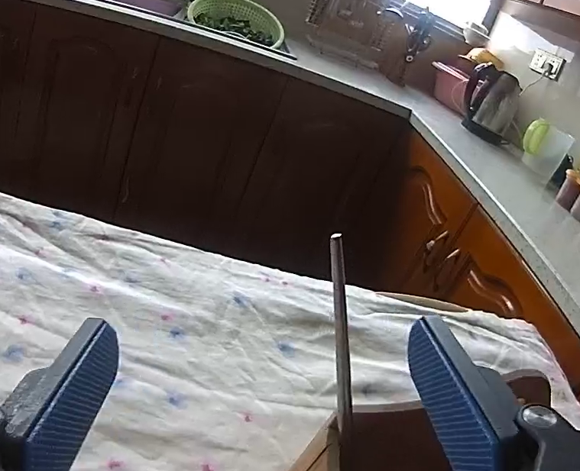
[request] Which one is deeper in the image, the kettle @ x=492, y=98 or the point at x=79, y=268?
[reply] kettle @ x=492, y=98
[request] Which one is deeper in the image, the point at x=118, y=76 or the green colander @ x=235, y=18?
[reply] green colander @ x=235, y=18
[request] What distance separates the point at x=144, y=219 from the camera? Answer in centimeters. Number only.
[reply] 138.4
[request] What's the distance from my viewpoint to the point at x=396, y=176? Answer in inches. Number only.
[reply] 49.9
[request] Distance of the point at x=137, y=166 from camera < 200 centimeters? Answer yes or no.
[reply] yes
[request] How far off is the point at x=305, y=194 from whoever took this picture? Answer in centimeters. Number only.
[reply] 137.7
